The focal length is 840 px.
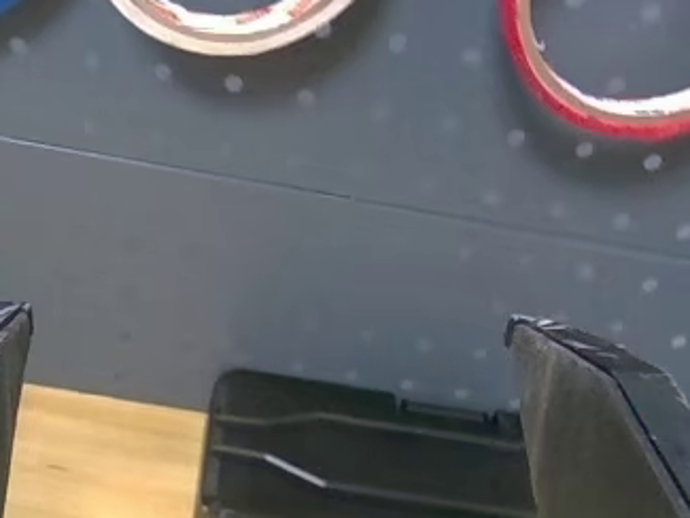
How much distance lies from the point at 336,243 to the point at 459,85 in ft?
0.249

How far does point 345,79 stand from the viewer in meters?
0.287

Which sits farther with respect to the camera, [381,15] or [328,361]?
[328,361]

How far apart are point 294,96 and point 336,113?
0.053 ft

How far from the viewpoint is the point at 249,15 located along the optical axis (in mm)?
262

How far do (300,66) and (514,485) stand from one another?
188mm

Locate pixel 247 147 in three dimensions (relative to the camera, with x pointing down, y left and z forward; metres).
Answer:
(-0.040, 0.035, 0.300)

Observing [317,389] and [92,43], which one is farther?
[317,389]

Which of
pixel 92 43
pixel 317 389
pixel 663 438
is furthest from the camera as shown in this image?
pixel 317 389

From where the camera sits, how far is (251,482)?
318mm

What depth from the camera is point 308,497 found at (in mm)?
320

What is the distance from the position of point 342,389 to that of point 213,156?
12.5cm

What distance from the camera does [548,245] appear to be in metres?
0.333

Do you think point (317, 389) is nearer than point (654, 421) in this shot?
No

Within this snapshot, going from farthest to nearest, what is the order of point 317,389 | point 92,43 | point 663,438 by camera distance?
point 317,389
point 92,43
point 663,438

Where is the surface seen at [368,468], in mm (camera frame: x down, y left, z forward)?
(84, -9, 338)

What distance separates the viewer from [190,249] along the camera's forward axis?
0.327 metres

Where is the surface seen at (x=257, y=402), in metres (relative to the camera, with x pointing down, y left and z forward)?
(0.061, 0.037, 0.351)

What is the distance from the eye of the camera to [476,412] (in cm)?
37.7

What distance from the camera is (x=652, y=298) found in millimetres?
352

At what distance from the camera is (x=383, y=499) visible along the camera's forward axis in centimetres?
32.8

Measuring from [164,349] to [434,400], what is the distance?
4.82 inches

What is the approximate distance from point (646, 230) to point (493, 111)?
3.14 inches
